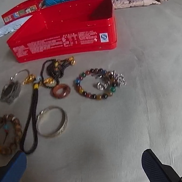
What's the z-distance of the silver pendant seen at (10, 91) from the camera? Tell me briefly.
Looking through the camera, the silver pendant seen at (10, 91) is about 24.7 cm away.
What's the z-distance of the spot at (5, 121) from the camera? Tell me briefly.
Looking through the camera, the spot at (5, 121) is about 20.9 cm away.
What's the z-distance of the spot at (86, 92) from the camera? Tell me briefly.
Looking through the camera, the spot at (86, 92) is about 21.3 cm away.
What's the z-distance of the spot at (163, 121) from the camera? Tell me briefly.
Looking through the camera, the spot at (163, 121) is about 16.5 cm away.
